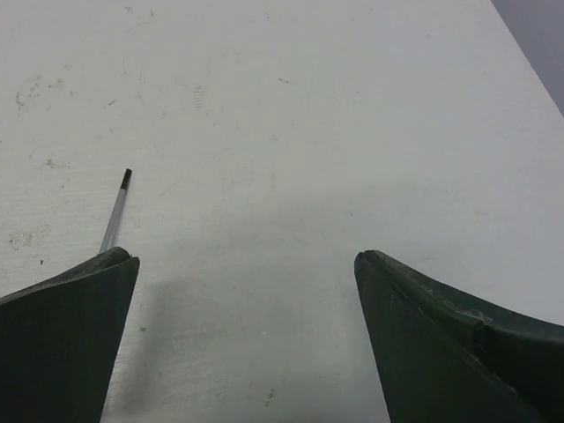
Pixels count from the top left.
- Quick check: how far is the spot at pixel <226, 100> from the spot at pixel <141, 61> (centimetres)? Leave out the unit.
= 6.2
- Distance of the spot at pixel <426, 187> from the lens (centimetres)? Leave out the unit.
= 22.3
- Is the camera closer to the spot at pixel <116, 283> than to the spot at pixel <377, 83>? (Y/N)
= Y
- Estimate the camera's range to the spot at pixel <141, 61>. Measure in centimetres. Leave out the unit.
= 23.4
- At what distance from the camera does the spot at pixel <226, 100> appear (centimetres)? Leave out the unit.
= 23.0
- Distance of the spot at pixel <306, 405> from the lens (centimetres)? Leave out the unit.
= 16.4
